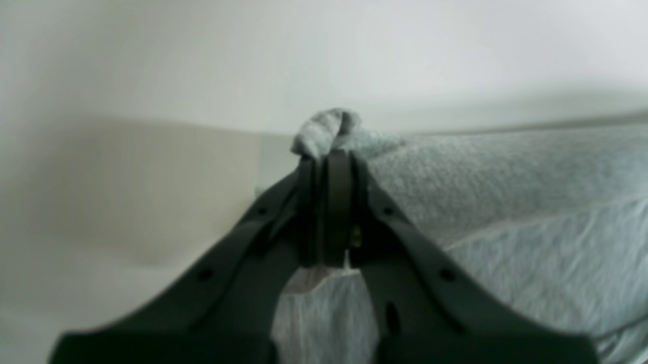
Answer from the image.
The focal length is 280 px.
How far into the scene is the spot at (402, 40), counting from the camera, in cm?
19.5

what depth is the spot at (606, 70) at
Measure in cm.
22.3

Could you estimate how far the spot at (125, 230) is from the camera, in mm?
171

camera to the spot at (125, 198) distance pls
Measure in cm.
17.0

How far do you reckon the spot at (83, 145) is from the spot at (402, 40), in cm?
21.8

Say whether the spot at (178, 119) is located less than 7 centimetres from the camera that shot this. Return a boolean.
false

